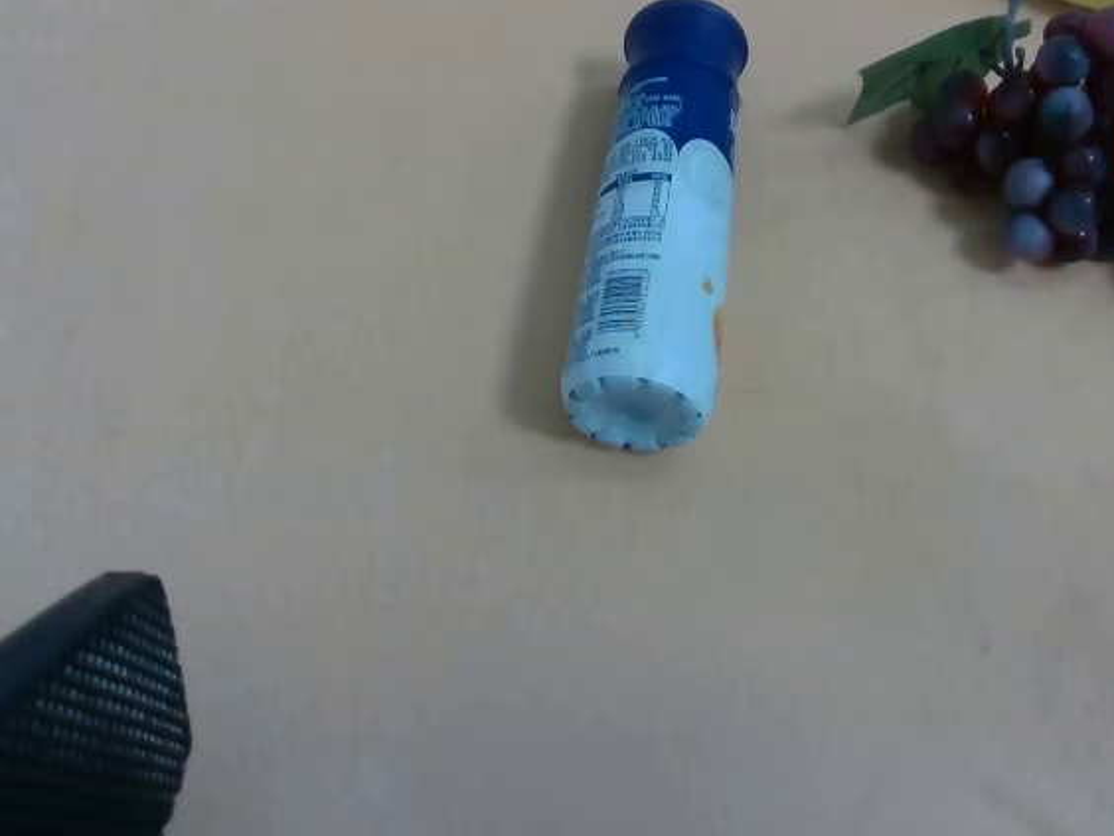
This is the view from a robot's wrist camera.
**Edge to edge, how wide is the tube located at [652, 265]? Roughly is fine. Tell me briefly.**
The tube located at [652, 265] has a width of 2 inches.

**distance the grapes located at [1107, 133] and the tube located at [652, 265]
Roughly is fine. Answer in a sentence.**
The actual distance between the grapes located at [1107, 133] and the tube located at [652, 265] is close to 7 inches.

